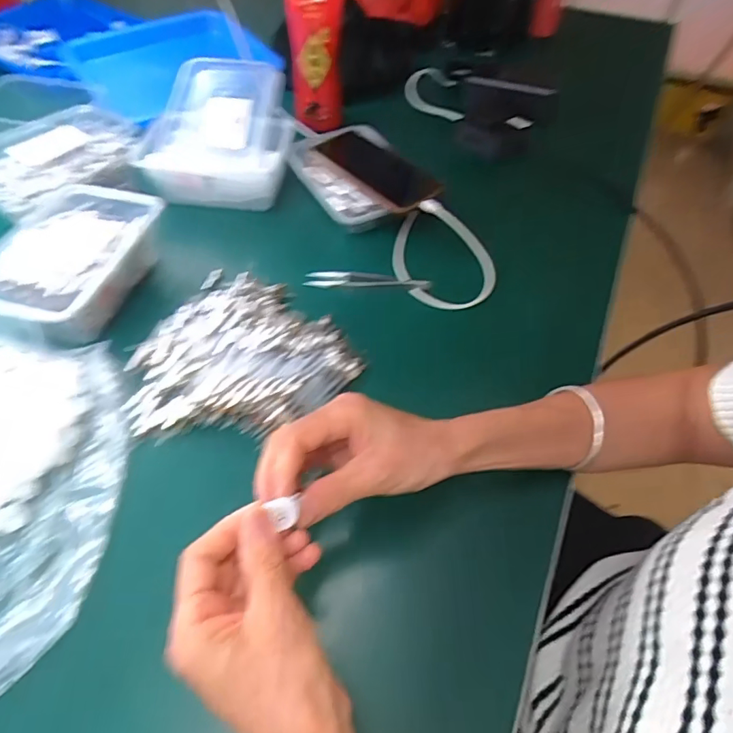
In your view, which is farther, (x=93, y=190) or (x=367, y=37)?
(x=367, y=37)

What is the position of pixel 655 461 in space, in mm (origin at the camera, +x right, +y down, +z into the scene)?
(221, 72, 398)

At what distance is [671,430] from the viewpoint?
15.05 inches

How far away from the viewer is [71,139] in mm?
556

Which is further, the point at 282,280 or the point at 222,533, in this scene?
the point at 282,280

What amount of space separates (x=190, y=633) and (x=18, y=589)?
18.8 cm

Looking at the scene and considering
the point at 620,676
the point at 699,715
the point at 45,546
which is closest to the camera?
the point at 699,715

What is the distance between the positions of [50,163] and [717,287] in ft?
6.763

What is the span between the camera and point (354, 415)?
12.32 inches

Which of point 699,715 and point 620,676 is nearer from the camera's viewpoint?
point 699,715

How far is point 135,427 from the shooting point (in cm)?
41.1

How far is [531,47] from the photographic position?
93.3 centimetres

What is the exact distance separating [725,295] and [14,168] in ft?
6.879

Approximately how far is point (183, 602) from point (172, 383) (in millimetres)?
220

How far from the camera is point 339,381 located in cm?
44.5

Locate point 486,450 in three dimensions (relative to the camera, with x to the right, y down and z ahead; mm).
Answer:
(81, 56, 347)

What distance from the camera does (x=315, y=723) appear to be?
0.727 feet

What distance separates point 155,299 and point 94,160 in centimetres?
17.1

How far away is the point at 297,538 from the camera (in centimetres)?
28.5

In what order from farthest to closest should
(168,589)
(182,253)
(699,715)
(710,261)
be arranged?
(710,261) → (182,253) → (168,589) → (699,715)

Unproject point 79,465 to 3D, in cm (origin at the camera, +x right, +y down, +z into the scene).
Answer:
(-22.9, 7.8, 39.4)

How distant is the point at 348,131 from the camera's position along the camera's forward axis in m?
0.626

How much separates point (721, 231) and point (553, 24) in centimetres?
144.7
